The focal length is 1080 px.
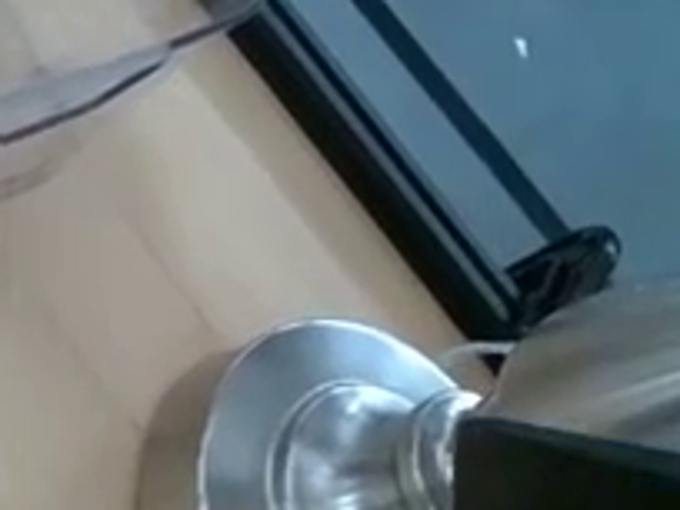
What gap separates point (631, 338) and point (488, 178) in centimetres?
169.7

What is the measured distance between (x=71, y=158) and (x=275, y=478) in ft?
0.44

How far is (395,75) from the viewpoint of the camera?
1.90 metres

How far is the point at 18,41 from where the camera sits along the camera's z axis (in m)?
0.38

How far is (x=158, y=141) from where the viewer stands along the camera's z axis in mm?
397

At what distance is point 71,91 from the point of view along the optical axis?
381mm

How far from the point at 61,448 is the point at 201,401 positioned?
0.05m

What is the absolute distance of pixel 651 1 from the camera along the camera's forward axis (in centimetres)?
251.5

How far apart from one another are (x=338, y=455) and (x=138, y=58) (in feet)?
0.44

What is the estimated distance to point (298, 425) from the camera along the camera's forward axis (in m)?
0.33

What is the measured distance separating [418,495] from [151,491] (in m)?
0.08

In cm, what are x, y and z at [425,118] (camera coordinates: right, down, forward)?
(13.2, -23.0, 190.4)

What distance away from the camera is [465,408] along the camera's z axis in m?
0.31

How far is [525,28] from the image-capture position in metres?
2.19

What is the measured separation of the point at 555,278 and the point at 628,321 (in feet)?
0.65

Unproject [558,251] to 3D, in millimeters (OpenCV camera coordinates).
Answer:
(88, -1, 482)

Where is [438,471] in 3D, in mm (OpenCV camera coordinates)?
(25, 58, 302)

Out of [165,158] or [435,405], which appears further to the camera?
[165,158]

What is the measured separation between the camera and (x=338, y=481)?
0.32 metres
